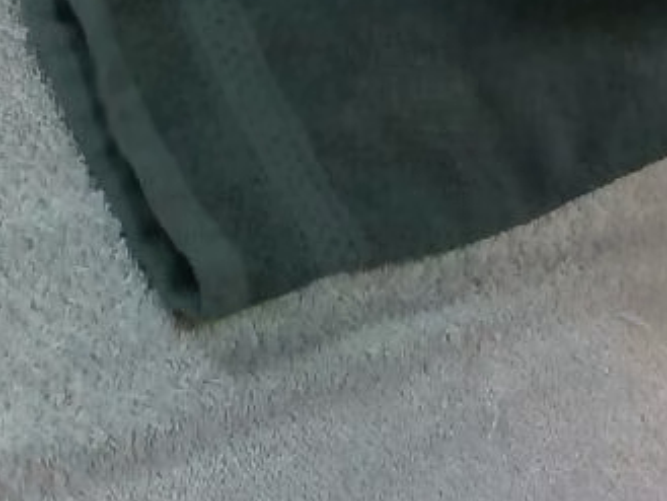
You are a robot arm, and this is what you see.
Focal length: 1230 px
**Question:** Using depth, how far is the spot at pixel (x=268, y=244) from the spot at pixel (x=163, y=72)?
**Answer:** I'd say 5.7 centimetres.

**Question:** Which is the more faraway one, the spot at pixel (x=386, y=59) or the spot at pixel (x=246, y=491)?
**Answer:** The spot at pixel (x=386, y=59) is farther.

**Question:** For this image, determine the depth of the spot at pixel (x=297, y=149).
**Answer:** Its depth is about 36.1 centimetres.

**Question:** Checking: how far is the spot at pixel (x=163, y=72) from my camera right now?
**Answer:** Roughly 34.7 centimetres.

